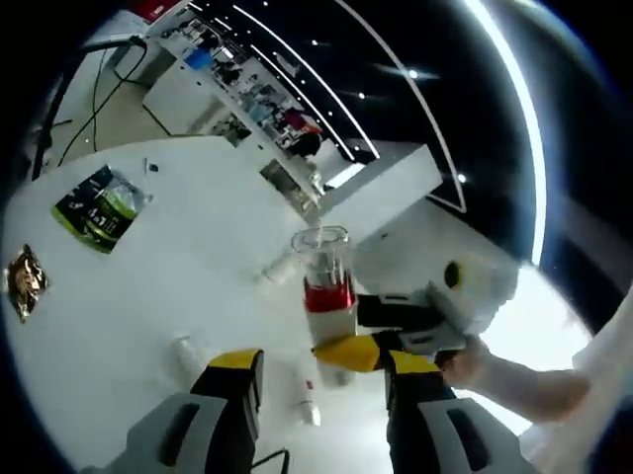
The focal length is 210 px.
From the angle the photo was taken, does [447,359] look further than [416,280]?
No

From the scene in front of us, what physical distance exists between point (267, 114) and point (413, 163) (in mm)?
2948

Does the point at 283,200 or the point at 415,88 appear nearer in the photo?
the point at 283,200

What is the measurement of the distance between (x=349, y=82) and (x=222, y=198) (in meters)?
4.223

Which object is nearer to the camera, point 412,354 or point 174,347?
point 412,354

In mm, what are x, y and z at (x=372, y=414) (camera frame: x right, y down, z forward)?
(116, 392, 408)

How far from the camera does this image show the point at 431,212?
10.862 feet

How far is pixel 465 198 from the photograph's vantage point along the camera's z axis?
2.730 m

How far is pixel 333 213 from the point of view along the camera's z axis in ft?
8.893

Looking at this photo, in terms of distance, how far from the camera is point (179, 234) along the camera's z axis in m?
0.275

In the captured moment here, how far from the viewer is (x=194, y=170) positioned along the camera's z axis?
415 millimetres

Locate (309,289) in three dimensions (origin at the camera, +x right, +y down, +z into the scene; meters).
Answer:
(-0.012, 0.022, 0.143)

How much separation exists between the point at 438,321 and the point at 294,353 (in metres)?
0.270

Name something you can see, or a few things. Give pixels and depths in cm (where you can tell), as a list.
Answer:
- white table (148, 286): 17.9 cm
- small white bottle (307, 400): 25.3 cm
- green packet (97, 202)
- gold packet (22, 281)

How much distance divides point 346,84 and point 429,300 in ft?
15.085

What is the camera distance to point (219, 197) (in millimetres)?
456

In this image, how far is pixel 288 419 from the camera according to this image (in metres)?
0.228

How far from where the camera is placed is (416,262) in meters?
2.903
